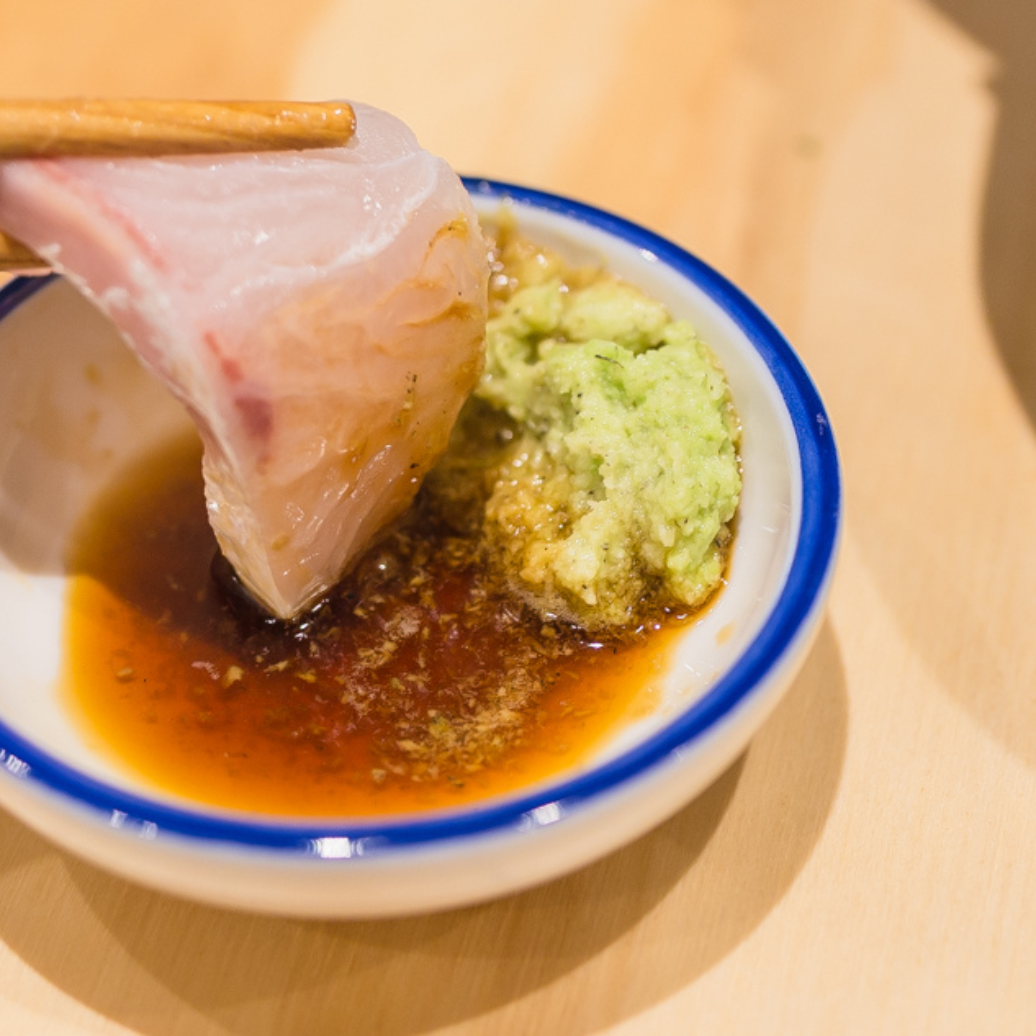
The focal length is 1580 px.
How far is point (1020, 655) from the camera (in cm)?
17.0
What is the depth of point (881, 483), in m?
0.192
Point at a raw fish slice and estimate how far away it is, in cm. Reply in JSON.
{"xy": [270, 321], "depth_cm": 14.9}
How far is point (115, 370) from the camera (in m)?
0.194
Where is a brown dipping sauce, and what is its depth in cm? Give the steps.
Location: (333, 670)
Edges: (67, 630), (652, 699)
Span in pixels = sqrt((652 - 67)^2 + (699 - 630)^2) = 589 px
Real span: about 6.3 cm
Depth = focal length * real span / span in pixels = 1580 * 6.3 / 589 = 16.9 cm
